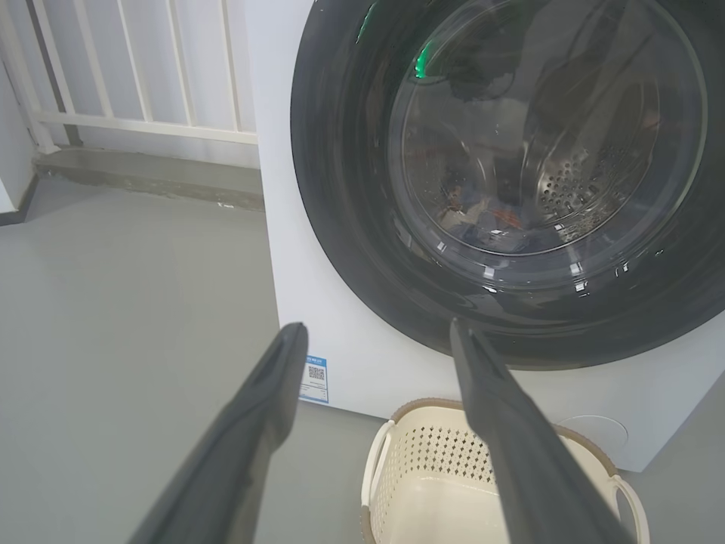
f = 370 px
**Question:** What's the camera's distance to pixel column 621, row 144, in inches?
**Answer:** Approximately 14 inches.

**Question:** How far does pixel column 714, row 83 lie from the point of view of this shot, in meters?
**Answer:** Estimated at 0.28 meters.

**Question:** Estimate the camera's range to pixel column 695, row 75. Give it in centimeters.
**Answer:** Roughly 29 centimeters from the viewpoint.

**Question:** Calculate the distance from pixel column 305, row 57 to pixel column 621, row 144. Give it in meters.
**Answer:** Around 0.32 meters, point to point.

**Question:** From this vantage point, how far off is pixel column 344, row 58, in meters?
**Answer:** It's 0.34 meters away.

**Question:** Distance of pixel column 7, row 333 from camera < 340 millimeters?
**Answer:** No.

